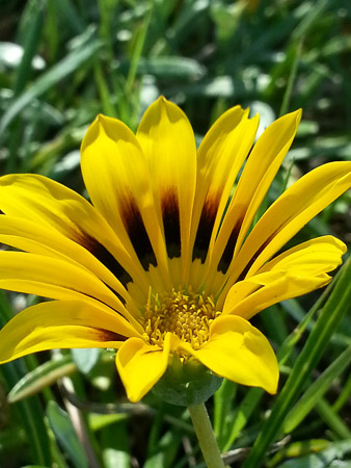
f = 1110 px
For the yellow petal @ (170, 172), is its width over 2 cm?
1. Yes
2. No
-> 2
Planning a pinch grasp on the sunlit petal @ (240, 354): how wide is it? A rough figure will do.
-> 1 cm
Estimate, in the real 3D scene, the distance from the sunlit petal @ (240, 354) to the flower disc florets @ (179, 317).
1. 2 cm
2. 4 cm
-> 2
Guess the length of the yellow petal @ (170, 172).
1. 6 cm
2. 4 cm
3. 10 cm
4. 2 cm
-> 2
